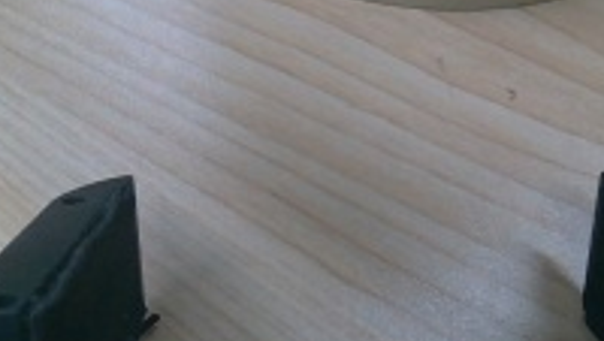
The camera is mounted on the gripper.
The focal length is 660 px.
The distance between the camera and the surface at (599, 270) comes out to three inches.
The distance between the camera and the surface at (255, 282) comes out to four inches.
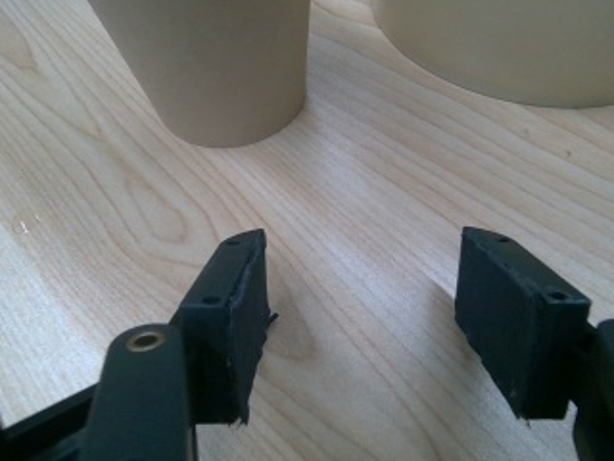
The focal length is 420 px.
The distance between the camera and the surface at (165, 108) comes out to five inches.
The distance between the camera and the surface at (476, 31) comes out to five inches.
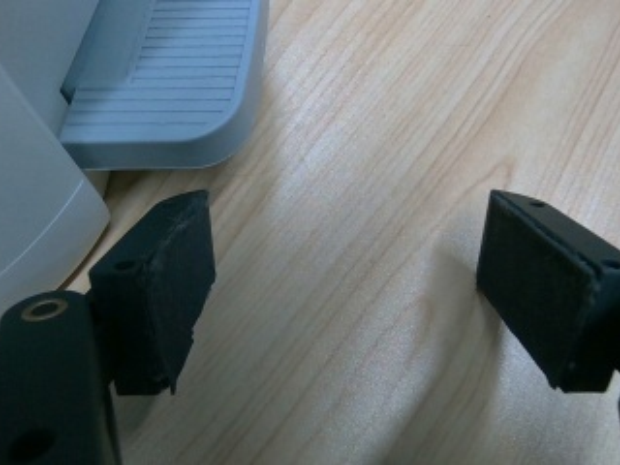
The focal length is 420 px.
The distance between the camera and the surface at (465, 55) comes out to five inches.
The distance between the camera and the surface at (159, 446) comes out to four inches.
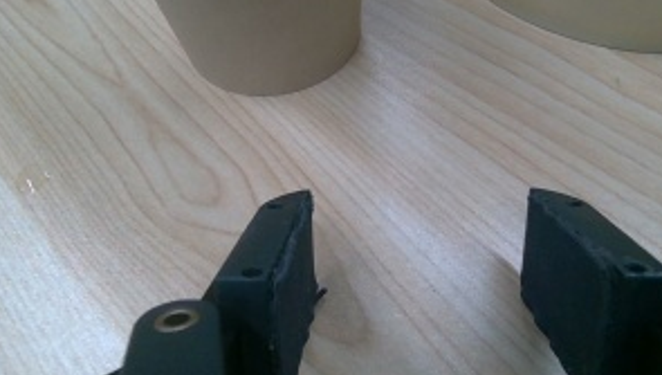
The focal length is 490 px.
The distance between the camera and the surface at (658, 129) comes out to five inches.
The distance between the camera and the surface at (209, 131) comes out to five inches.
